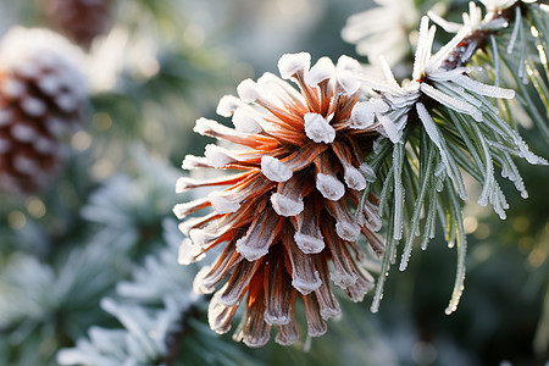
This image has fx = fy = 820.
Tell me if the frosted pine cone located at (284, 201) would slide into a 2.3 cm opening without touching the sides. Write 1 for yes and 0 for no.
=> 0
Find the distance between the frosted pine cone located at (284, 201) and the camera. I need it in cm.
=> 18.3
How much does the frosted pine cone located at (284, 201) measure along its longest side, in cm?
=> 7.0
